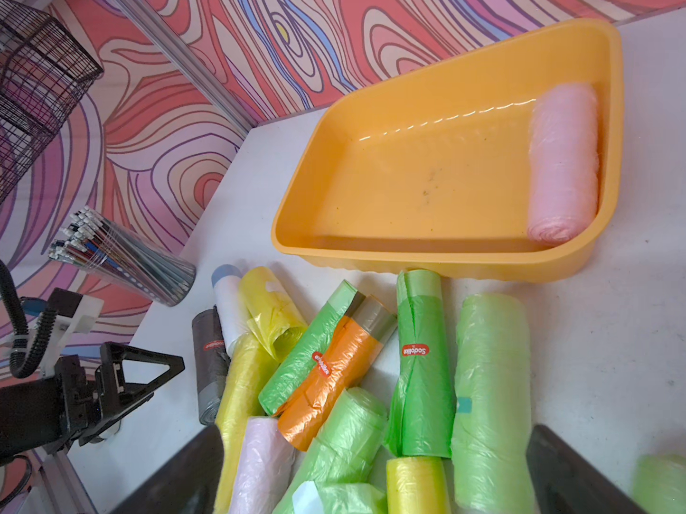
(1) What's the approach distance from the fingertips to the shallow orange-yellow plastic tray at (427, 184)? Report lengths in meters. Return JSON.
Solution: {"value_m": 0.339}
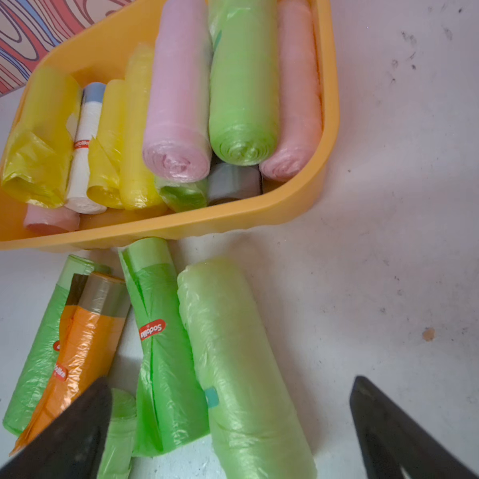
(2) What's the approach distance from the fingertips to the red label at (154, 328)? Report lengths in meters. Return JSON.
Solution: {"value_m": 0.090}
